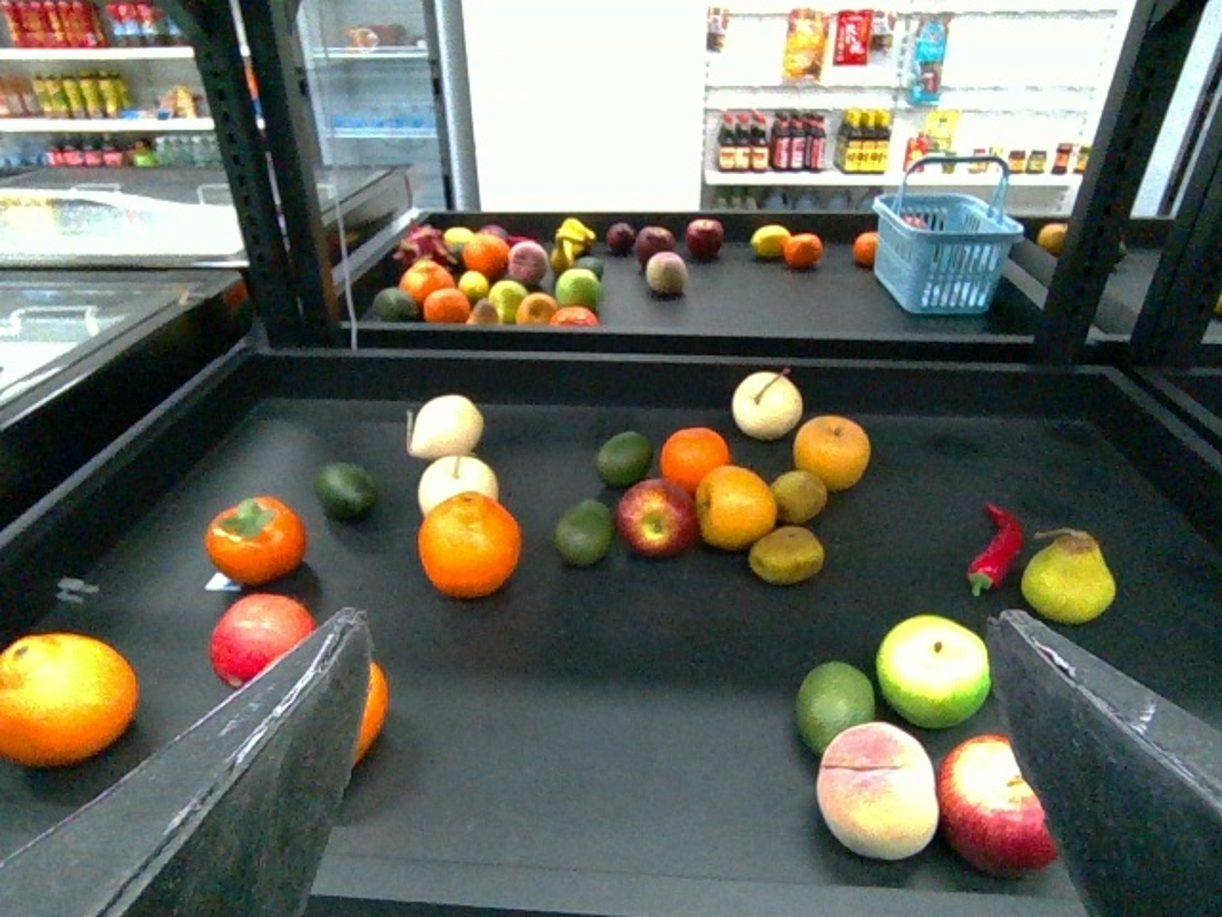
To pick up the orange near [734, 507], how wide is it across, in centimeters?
That'd be about 7.9 cm.
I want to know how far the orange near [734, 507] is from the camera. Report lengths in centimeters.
That's 75.6 cm.
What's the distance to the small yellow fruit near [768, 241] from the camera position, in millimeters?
1669 mm, roughly.
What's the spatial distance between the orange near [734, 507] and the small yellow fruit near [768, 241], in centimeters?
Best guess: 108.3 cm.
